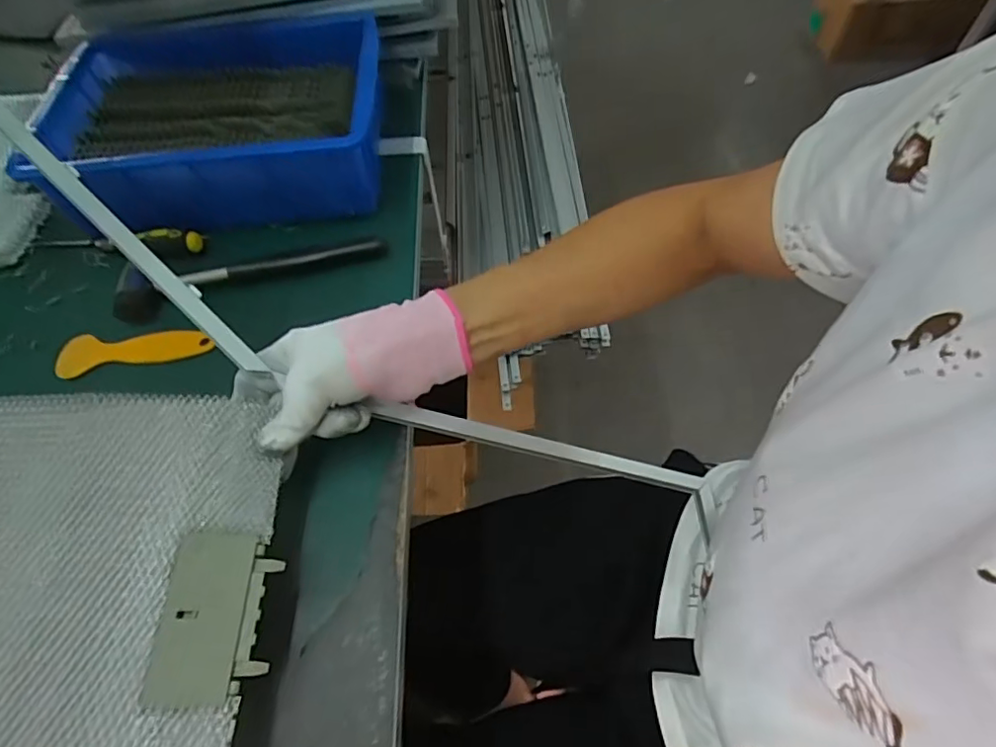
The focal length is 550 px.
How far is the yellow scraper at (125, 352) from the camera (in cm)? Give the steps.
Endpoints: (54, 369), (213, 341)
Physical size ≈ 13.2 cm
Size in pixels = √((213 - 54)² + (369 - 341)²) = 161 px
Distance from the camera = focal length × physical size / size in pixels = 550 × 13.2 / 161 = 45.1 cm
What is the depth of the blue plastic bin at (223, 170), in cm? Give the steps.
Endpoints: (34, 135), (382, 114)
Physical size ≈ 34.0 cm
Size in pixels = √((382 - 34)² + (135 - 114)²) = 349 px
Distance from the camera = focal length × physical size / size in pixels = 550 × 34.0 / 349 = 53.6 cm
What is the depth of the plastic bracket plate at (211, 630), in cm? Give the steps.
Endpoints: (238, 531), (199, 708)
Physical size ≈ 9.8 cm
Size in pixels = √((238 - 199)² + (708 - 531)²) = 181 px
Distance from the camera = focal length × physical size / size in pixels = 550 × 9.8 / 181 = 29.8 cm
